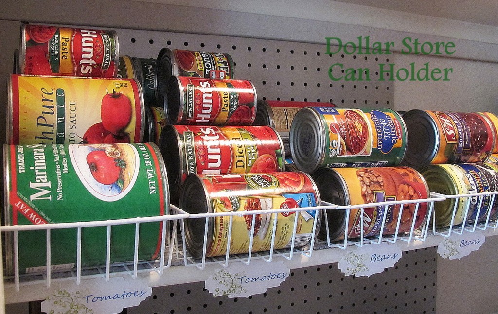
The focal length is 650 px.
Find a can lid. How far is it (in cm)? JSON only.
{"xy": [420, 139], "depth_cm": 71.8}
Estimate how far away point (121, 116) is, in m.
0.573
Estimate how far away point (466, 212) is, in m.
0.679
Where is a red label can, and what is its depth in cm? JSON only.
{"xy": [210, 101], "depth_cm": 61.7}
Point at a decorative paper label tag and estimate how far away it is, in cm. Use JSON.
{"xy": [246, 278], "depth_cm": 55.8}
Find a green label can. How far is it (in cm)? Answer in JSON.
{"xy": [83, 200], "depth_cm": 50.4}
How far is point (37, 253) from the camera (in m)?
0.501
